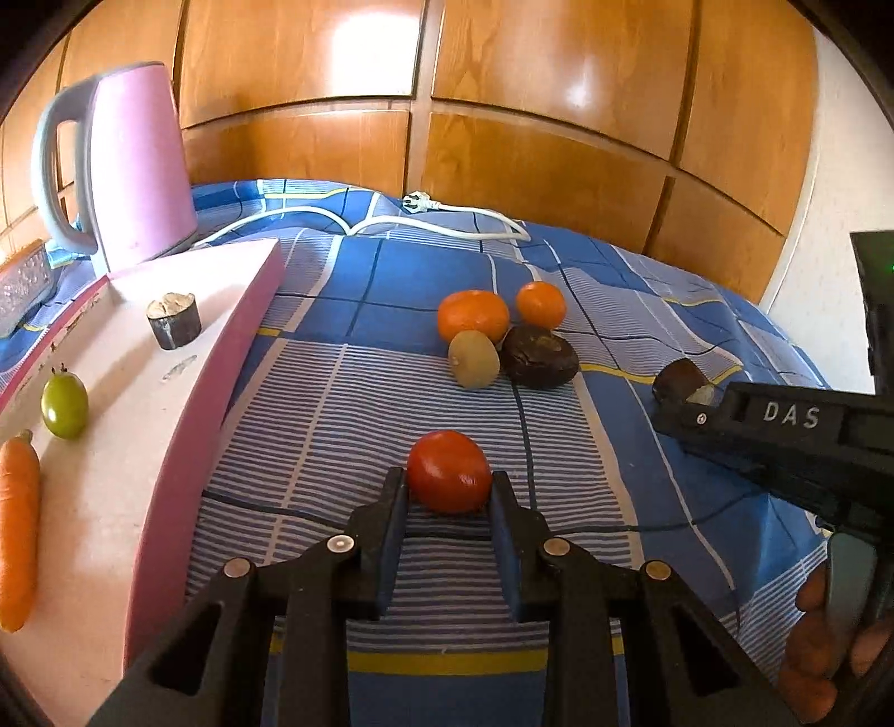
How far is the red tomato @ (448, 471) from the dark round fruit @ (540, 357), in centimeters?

Straight line: 9.1cm.

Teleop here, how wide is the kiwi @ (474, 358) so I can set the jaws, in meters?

Something like 0.025m.

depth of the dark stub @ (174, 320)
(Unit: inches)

The dark stub @ (174, 320) sits about 5.9in away.

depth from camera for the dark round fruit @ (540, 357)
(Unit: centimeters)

Somewhere near 17.4cm.

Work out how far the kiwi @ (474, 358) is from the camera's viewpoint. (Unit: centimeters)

Its depth is about 16.4cm.

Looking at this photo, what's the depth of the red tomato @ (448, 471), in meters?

0.110m.

